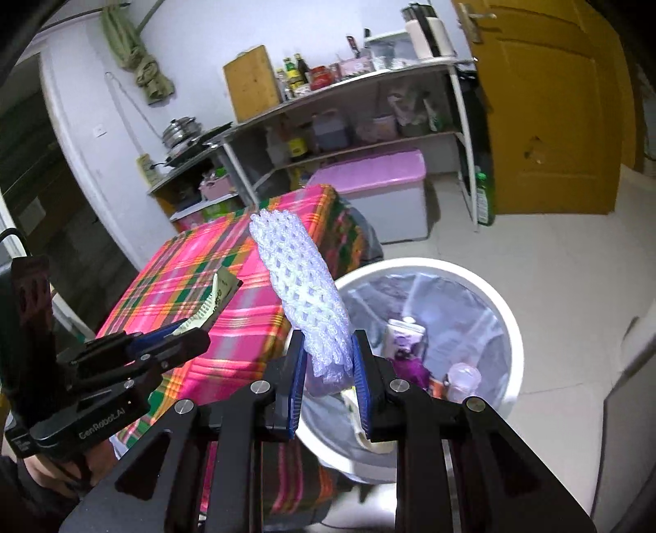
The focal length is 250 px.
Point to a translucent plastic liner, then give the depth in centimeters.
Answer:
(471,317), 25.8 centimeters

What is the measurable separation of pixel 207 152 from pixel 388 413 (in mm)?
1285

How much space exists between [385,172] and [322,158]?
43.4 centimetres

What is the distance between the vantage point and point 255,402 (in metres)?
0.070

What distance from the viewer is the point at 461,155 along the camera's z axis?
1.070 metres

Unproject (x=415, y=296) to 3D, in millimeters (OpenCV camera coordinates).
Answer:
(116, 26, 312)

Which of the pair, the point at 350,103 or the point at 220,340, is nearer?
the point at 220,340

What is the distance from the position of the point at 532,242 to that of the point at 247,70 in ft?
5.586

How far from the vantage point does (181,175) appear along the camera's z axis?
1.340 meters

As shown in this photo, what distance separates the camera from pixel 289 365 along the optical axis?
3.59 inches

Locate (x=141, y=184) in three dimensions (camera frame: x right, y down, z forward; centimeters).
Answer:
(-119.0, -58.8, 121.8)

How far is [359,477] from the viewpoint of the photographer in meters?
0.155

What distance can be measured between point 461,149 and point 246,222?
1.110 m

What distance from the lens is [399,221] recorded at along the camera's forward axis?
3.312 feet

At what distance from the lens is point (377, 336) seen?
1.204 feet

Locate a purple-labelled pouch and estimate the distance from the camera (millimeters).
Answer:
[404, 336], 314 millimeters

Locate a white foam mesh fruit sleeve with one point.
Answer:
(301,295)

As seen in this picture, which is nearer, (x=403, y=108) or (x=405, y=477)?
(x=405, y=477)

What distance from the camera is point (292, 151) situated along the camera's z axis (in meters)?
1.246

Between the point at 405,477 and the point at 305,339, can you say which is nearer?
the point at 405,477
